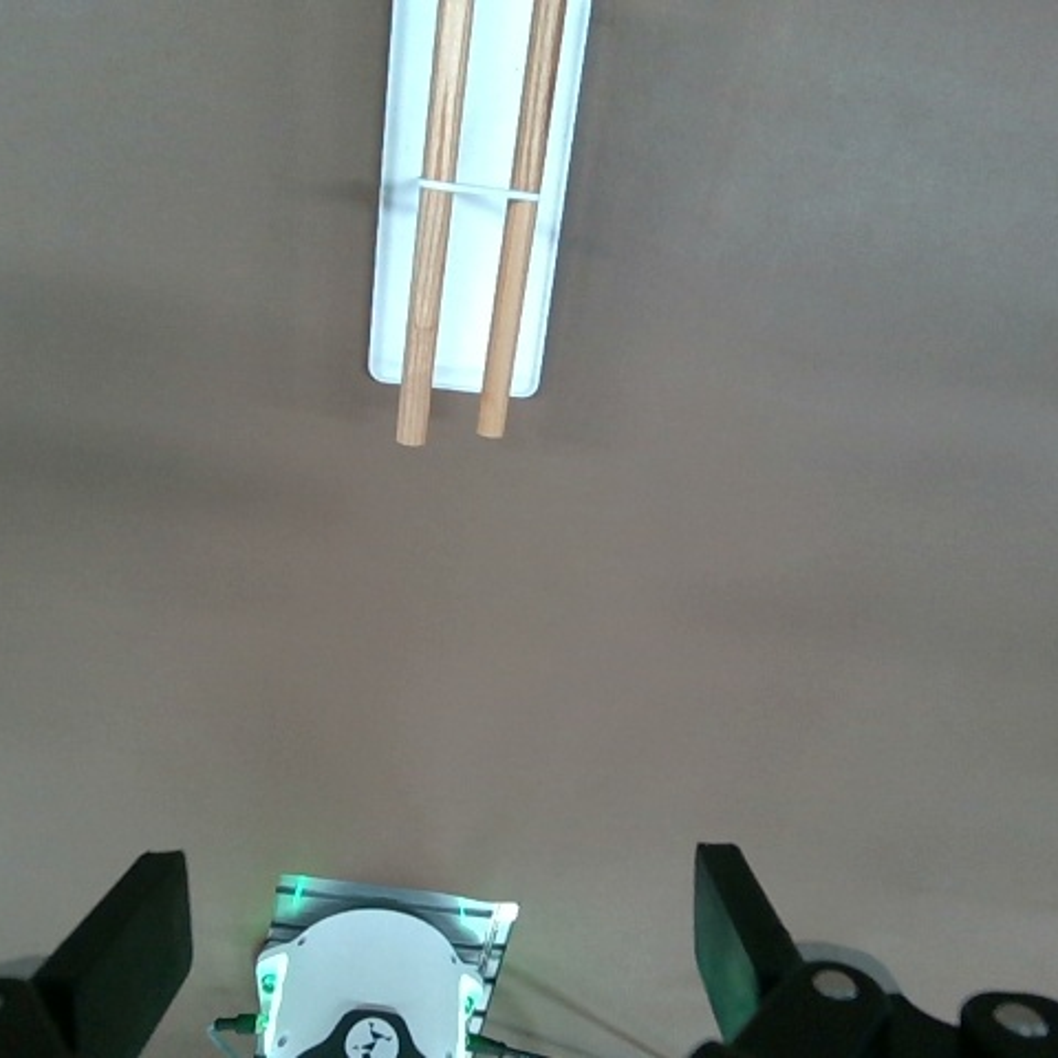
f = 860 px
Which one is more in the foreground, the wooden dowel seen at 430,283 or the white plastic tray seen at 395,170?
Closer: the wooden dowel
